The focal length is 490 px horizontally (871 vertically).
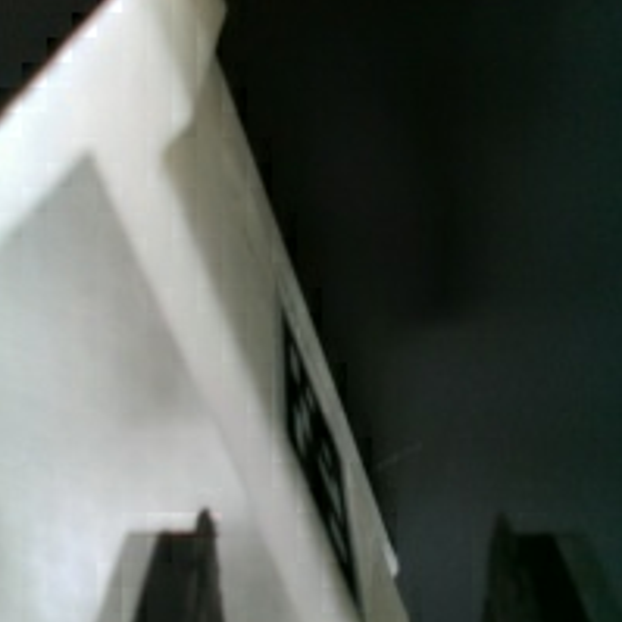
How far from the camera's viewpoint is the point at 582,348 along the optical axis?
4.13 inches

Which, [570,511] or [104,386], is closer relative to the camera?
[104,386]

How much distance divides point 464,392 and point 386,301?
0.022 m

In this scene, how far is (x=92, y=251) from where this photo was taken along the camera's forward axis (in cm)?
8.8

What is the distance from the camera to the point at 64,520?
0.329 feet

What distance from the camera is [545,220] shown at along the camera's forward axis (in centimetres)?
9.7

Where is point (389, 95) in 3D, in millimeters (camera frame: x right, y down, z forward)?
(14, -22, 88)

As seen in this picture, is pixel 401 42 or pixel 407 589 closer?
pixel 401 42

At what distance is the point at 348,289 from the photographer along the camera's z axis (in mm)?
96

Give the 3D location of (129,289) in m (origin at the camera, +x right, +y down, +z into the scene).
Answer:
(-0.033, -0.002, 0.090)

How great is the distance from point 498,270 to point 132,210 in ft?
0.248

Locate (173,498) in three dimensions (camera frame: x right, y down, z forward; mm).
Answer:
(-28, 21, 101)

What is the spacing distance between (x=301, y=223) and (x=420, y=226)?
2.3 cm

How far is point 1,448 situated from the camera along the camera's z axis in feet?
0.313

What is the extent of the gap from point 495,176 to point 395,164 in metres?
0.020

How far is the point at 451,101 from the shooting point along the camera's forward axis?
89mm

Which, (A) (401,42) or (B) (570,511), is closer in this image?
(A) (401,42)

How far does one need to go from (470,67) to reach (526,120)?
0.013 meters

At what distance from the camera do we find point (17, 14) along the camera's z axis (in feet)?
0.261

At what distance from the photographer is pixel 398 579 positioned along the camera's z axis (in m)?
0.116

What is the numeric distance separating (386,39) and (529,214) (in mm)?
36
